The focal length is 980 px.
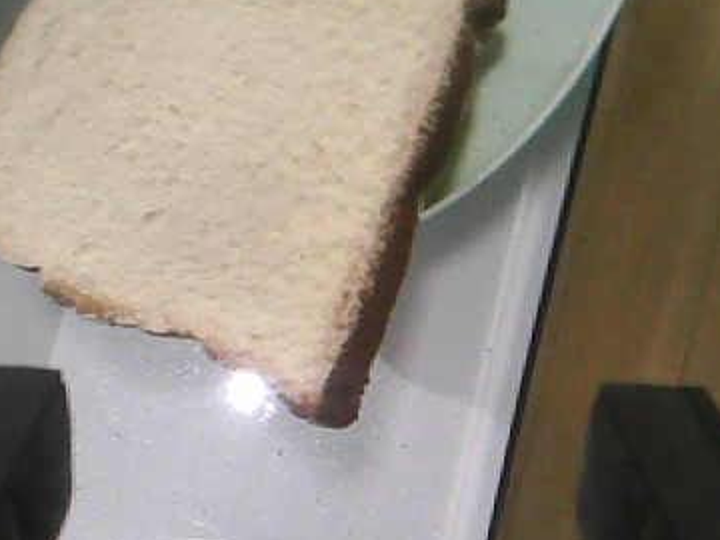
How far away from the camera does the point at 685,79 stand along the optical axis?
100.1 cm

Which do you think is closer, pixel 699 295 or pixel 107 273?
pixel 107 273

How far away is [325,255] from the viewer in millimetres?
215

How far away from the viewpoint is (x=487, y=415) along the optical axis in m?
0.239

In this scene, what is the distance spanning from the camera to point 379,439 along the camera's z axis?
0.250 metres

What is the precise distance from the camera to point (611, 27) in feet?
0.713

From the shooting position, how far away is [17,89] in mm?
273

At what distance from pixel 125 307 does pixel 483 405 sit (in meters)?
0.090

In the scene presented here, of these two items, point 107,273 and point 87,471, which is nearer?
point 107,273

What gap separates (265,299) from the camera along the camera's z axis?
0.220 m

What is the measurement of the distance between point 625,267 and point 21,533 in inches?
37.76

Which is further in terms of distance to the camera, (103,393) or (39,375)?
(103,393)

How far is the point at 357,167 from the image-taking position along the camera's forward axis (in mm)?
219

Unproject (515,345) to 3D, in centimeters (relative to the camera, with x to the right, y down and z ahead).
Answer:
(3.7, 1.8, 23.9)

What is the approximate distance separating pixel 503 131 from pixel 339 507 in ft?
0.338

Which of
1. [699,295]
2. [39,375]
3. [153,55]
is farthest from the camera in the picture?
[699,295]

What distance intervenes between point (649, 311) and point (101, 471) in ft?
2.574

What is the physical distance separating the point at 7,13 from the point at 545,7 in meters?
0.193

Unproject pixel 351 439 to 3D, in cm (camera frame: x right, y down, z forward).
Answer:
(-0.2, 4.3, 25.3)

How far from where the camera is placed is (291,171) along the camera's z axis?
22.7cm

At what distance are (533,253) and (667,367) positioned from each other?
0.783 metres

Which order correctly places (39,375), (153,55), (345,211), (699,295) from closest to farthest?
(39,375)
(345,211)
(153,55)
(699,295)

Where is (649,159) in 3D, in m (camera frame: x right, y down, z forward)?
(0.294, -0.113, 1.004)
